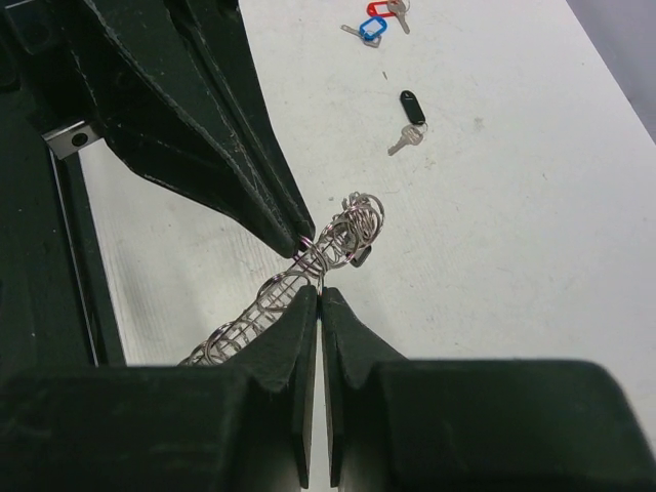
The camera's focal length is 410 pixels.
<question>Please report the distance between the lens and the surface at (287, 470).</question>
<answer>0.070 m</answer>
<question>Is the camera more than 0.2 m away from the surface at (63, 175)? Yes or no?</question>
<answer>Yes</answer>
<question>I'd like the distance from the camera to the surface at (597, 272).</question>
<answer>0.463 m</answer>
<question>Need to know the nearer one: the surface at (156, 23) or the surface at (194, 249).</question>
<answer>The surface at (156, 23)</answer>
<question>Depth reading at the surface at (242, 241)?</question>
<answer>0.383 m</answer>
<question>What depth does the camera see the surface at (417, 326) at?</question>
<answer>0.394 m</answer>
